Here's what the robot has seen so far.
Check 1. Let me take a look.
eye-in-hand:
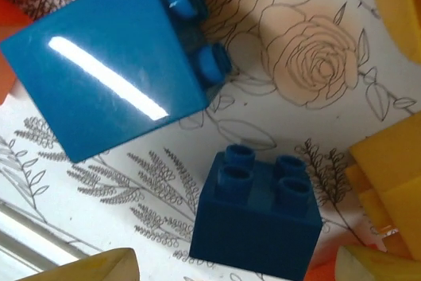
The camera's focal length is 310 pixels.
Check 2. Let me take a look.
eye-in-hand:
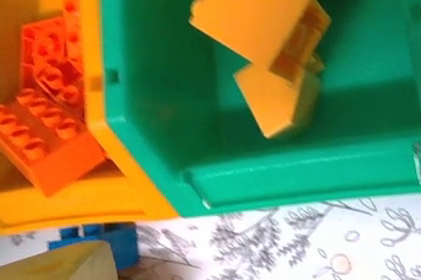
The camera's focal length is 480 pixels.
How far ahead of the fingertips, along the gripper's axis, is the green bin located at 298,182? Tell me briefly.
0.085 m in the pointing direction.
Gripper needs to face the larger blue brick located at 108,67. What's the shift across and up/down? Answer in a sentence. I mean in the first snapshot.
Go 0.028 m to the left and 0.058 m up.
